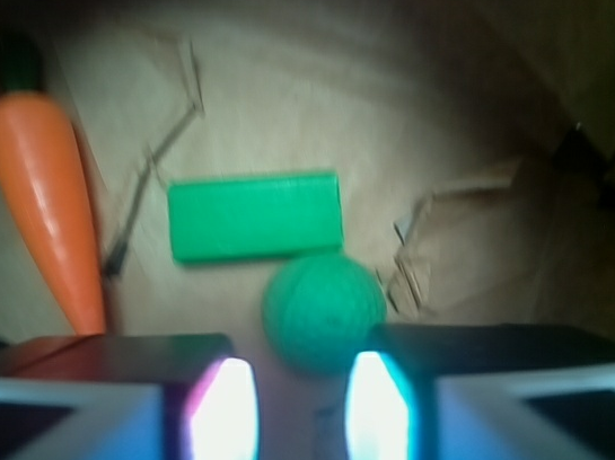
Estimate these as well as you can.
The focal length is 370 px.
What depth would a depth sensor at the camera report for the green block at column 255, row 215? Measure in cm.
Answer: 13.1 centimetres.
Order point column 214, row 210 and point column 515, row 140 by distance to the camera: which is closest?
Answer: Point column 214, row 210.
What's the length of the vector from point column 429, row 198 to the green block at column 255, row 215? Measure in cm.
Answer: 6.8 centimetres.
How far is point column 429, row 198 from where the picture was taken? Measure in cm.
Answer: 14.8 centimetres.
Point column 131, row 195 from point column 271, row 78, distance? Measure in cm.
Answer: 7.3 centimetres.
Looking at this photo, what's the depth of point column 131, row 195? Measure in cm.
Answer: 13.9 centimetres.
